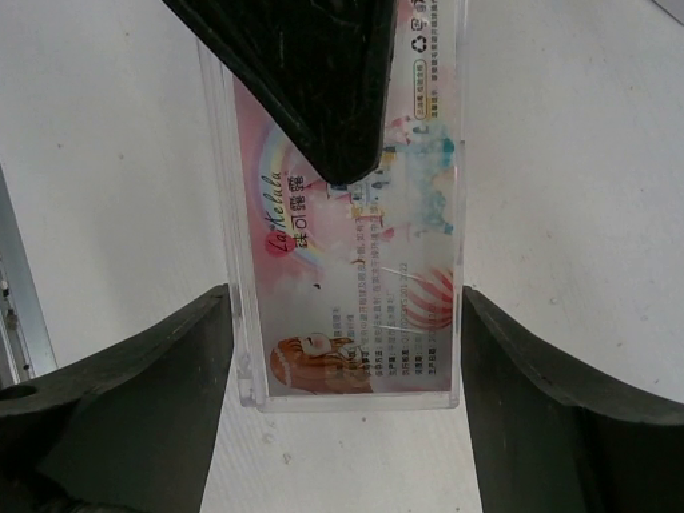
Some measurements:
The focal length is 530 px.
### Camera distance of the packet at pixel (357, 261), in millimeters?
About 129 mm.

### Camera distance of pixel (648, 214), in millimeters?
About 313 mm.

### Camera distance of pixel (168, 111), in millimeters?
About 325 mm.

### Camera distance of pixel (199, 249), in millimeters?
About 314 mm.

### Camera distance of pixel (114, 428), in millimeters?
About 78 mm.

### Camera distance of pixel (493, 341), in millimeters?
About 106 mm.

